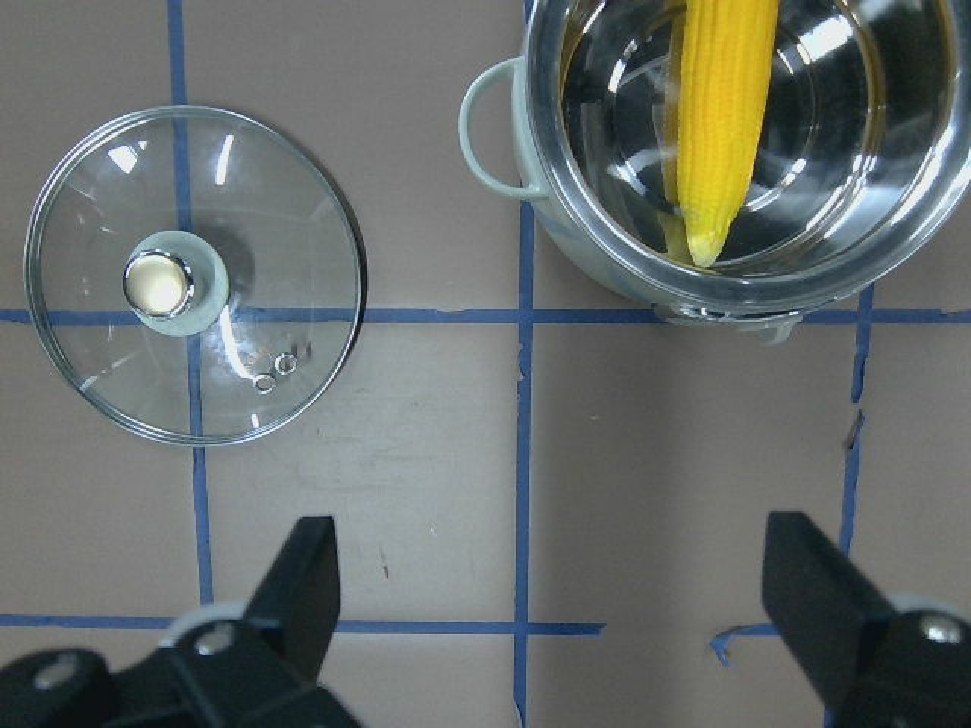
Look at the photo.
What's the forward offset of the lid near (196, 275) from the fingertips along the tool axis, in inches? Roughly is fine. 12 inches
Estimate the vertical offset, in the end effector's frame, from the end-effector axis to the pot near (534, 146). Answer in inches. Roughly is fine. Up 4 inches
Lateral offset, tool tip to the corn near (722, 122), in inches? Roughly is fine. Right 4 inches
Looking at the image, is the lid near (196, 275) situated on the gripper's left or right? Left
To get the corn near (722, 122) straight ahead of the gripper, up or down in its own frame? Up
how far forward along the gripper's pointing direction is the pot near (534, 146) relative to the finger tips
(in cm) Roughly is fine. 20 centimeters
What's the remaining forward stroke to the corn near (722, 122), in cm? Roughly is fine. 26 centimeters
